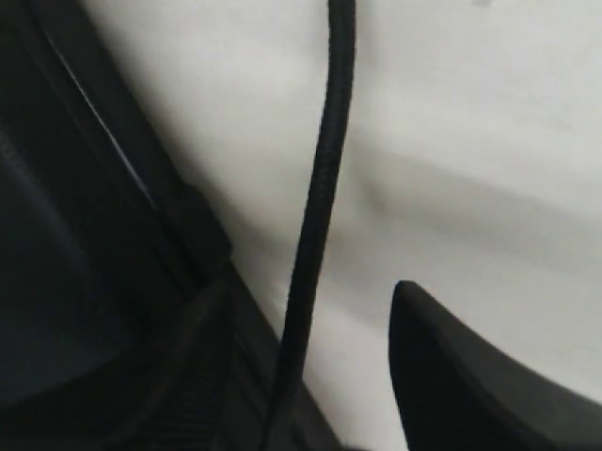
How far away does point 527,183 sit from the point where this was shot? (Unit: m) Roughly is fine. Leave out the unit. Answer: 0.15
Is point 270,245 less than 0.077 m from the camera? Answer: No.
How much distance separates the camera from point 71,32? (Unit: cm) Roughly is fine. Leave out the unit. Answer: 14
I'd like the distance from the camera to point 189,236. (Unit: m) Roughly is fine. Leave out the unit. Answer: 0.15
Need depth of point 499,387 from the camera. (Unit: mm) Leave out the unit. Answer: 69
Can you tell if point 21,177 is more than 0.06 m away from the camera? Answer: Yes.
